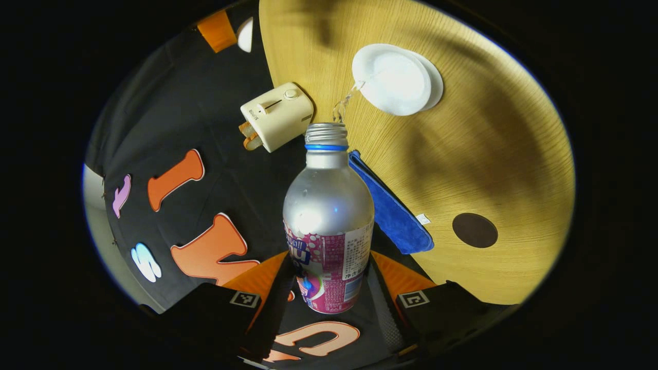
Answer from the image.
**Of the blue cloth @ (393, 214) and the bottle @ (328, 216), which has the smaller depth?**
the bottle

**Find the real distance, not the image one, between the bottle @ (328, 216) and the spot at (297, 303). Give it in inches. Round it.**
18 inches

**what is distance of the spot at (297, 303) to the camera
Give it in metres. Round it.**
0.35 metres

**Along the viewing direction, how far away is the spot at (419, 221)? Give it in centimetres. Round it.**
32 centimetres

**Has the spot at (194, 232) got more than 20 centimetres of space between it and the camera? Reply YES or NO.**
YES

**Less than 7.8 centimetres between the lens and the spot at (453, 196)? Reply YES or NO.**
NO

